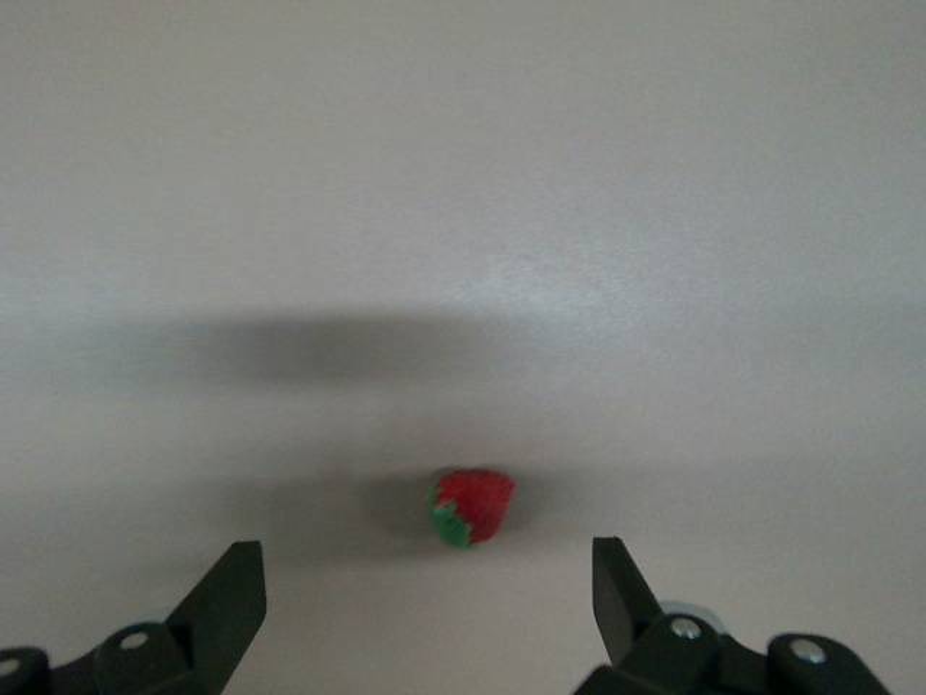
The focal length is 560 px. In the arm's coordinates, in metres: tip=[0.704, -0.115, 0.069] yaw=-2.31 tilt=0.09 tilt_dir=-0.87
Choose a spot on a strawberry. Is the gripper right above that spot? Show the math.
Strawberry: at (473, 507)
Going straight down, the gripper lands at: (436, 498)
Error right in the image: about 0.015 m
Error up in the image: about -0.003 m
Image right, in the arm's axes = (cos(yaw), sin(yaw)) = (cos(-2.31), sin(-2.31)) = (-0.674, -0.739)
Image up, in the arm's axes = (-sin(yaw), cos(yaw)) = (0.739, -0.674)
Move = error right * image right + error up * image up = 0.015 * (-0.674, -0.739) + (-0.003) * (0.739, -0.674) = (-0.012, -0.009) m
Goal = tip + move = (0.704, -0.115) + (-0.012, -0.009) = (0.692, -0.124) m
Length of the move = sqrt((-0.012)^2 + (-0.009)^2) = 0.015 m
Lined up (within 0.02 m)? 0.015 < 0.02, so yes
